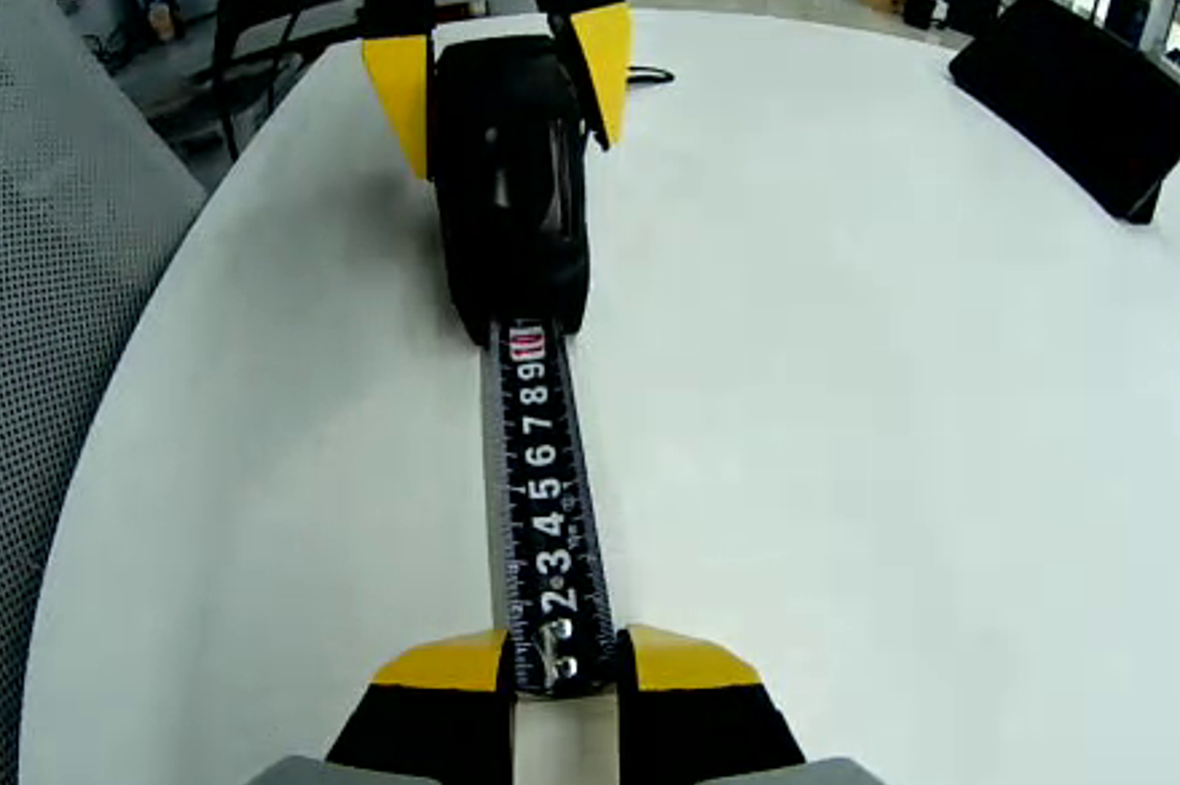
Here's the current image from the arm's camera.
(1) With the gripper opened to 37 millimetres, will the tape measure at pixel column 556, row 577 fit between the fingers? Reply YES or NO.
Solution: YES
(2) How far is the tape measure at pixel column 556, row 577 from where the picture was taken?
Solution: Roughly 5.0 inches from the viewpoint.
